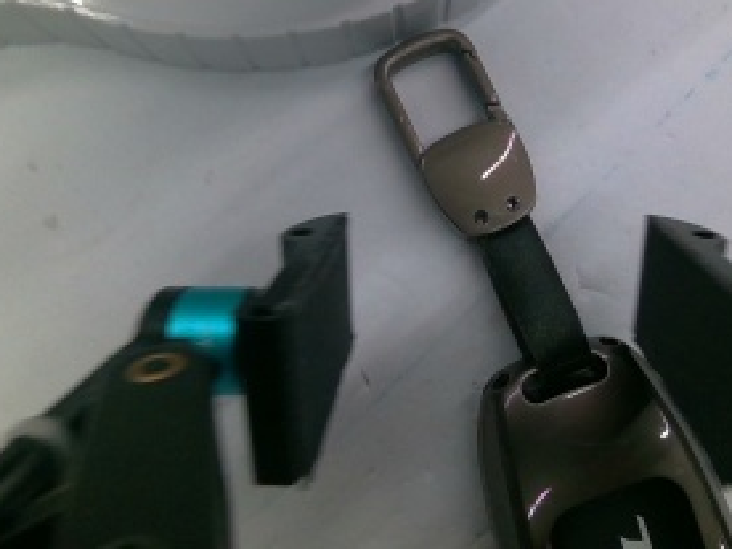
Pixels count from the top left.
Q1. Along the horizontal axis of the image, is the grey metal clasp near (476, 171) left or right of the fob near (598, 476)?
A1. left

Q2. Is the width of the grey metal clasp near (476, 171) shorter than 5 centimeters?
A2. yes

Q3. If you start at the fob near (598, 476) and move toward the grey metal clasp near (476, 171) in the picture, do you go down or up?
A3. up

